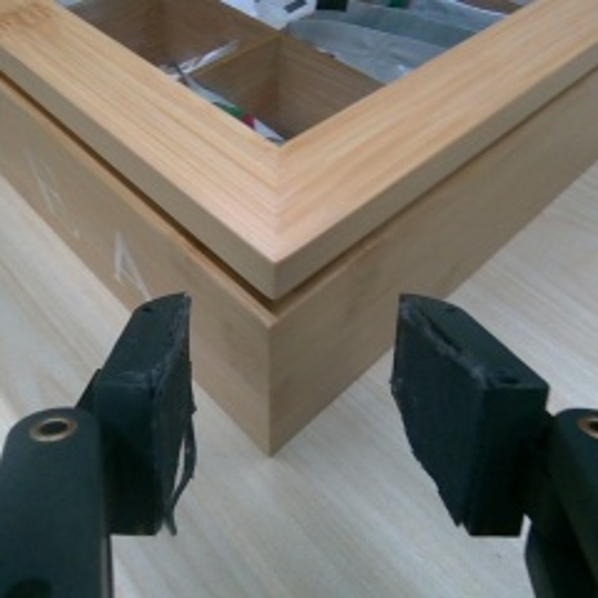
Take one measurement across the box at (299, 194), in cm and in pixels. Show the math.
True size ≈ 12.1 cm
Opposite edges: (299, 43), (299, 429)
Size in pixels = 429 - 43 = 386 px
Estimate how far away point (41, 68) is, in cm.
13.7
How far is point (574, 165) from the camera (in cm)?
22.0
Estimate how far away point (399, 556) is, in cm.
15.2
